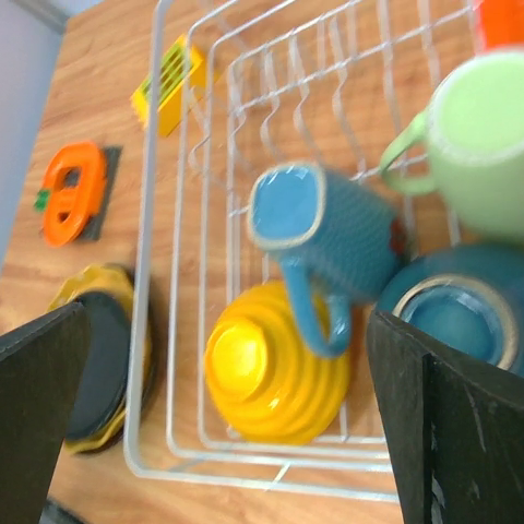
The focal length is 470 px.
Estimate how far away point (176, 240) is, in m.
0.498
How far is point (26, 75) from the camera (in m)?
0.789
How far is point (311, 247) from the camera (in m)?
0.253
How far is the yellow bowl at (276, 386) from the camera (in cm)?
32.4
